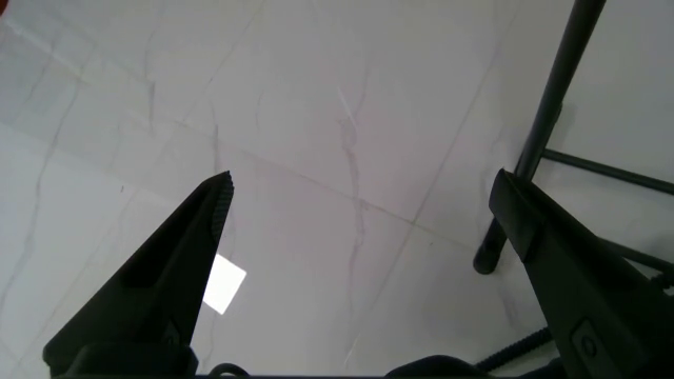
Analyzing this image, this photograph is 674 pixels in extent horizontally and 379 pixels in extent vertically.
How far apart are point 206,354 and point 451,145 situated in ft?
2.317

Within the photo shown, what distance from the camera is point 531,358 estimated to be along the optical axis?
586 mm

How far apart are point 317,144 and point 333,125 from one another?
0.205ft

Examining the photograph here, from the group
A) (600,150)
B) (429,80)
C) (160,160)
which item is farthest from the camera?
(160,160)

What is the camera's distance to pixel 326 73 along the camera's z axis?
0.926m

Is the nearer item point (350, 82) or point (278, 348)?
point (278, 348)

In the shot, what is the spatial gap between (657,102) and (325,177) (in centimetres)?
69.8

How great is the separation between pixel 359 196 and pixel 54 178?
3.270ft

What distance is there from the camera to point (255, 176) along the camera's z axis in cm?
86.6

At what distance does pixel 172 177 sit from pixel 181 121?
17.9cm

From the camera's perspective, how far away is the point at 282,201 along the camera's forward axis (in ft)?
2.692

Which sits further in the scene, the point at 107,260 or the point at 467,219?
the point at 107,260

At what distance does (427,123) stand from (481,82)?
6.48 inches

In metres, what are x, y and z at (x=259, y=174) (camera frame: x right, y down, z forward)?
(-0.189, -0.044, 0.866)

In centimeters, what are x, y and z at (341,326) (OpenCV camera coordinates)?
(1.5, 27.3, 68.9)

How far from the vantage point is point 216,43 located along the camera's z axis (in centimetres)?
108.8

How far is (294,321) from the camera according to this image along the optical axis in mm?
718

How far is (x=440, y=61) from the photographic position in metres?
0.850

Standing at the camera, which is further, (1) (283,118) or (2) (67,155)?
(2) (67,155)

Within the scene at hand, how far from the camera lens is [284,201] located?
0.819m

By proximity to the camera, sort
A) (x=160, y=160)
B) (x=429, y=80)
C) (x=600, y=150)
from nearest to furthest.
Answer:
1. (x=600, y=150)
2. (x=429, y=80)
3. (x=160, y=160)

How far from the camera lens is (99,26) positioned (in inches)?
51.68

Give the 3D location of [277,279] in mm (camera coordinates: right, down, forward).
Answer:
(-126, 195, 758)
